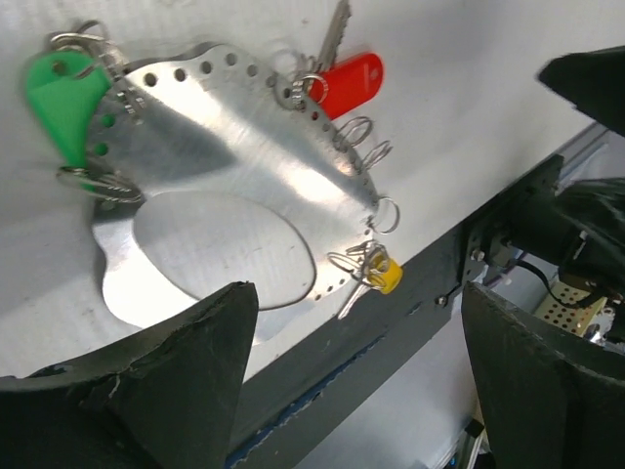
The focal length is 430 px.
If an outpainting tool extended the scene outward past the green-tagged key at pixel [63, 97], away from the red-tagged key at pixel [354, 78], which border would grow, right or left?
left
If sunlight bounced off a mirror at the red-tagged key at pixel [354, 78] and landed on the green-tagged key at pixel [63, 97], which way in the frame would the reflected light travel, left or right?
left
